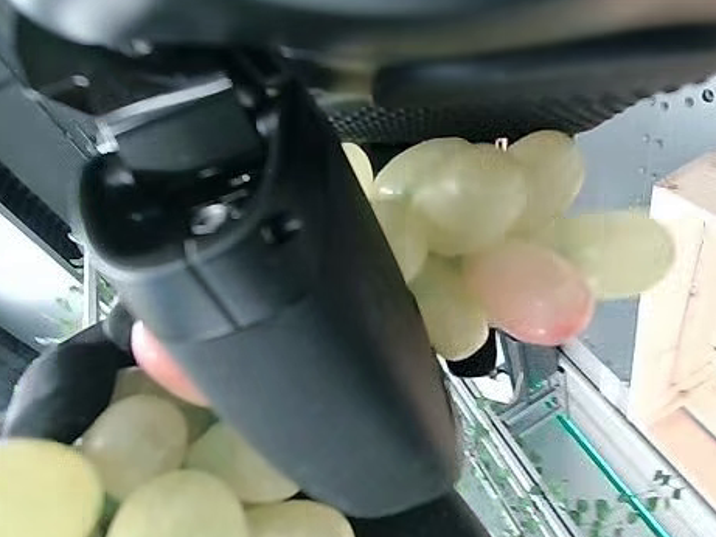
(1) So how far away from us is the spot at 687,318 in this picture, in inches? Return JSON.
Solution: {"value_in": 18.9}
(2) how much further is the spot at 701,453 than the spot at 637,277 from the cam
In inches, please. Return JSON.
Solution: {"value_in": 17.0}
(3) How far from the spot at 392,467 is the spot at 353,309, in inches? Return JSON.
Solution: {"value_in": 1.2}
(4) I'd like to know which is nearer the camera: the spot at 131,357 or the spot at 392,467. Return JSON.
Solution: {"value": "spot at 392,467"}
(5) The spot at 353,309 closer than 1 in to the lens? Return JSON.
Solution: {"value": false}
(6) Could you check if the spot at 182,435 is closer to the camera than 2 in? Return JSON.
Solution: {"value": false}
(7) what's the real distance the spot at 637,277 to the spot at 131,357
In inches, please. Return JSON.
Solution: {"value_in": 4.6}
